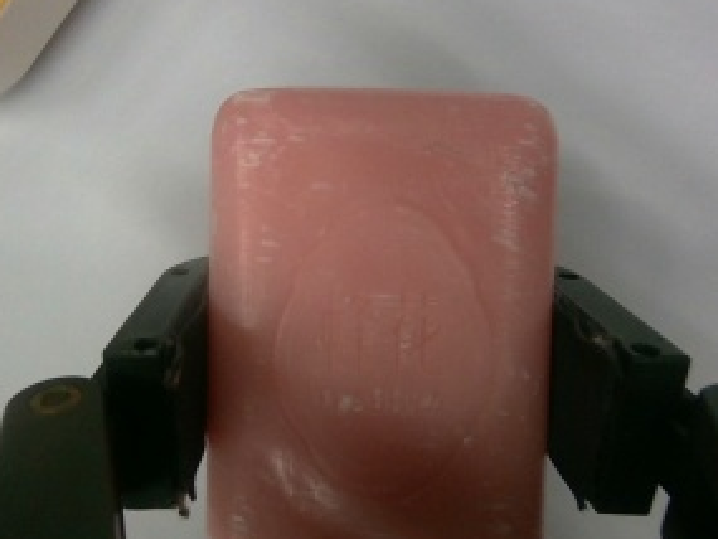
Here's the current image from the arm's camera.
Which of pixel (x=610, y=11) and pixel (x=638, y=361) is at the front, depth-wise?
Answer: pixel (x=638, y=361)
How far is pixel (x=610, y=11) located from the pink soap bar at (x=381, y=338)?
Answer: approx. 11.7cm
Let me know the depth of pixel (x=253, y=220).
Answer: approx. 6.8cm
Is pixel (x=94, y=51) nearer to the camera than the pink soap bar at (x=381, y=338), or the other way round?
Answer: the pink soap bar at (x=381, y=338)
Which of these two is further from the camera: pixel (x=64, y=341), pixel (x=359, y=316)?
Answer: pixel (x=64, y=341)
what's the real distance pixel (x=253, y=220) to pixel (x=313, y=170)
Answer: approx. 1.0cm
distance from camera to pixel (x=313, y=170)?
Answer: approx. 6.8cm
